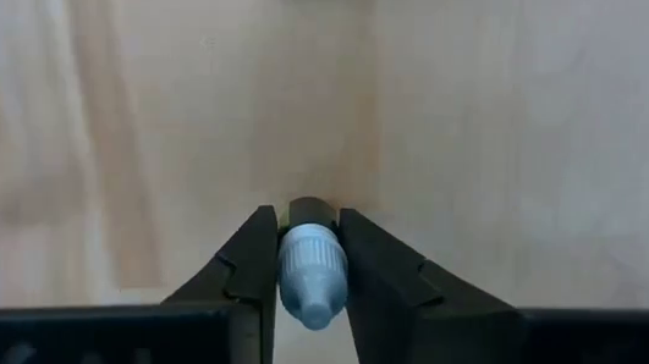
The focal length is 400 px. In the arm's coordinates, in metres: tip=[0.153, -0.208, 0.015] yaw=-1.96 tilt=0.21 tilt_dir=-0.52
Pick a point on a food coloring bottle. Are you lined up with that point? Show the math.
Food coloring bottle: pixel (312, 270)
Spot straight below the gripper: (317, 230)
Error right in the image ≈ -0.004 m
Error up in the image ≈ 0.002 m
Image right, in the arm's axes = (cos(yaw), sin(yaw)) = (cos(-1.96), sin(-1.96)) = (-0.379, -0.925)
Image up, in the arm's axes = (-sin(yaw), cos(yaw)) = (0.925, -0.379)
Move = error right * image right + error up * image up = -0.004 * (-0.379, -0.925) + 0.002 * (0.925, -0.379) = (0.003, 0.003) m
Target = tip + move = (0.153, -0.208) + (0.003, 0.003) = (0.156, -0.205) m
Distance to move = sqrt(0.003^2 + 0.003^2) = 0.004 m
Lined up (within 0.02 m)? 0.004 < 0.02, so yes
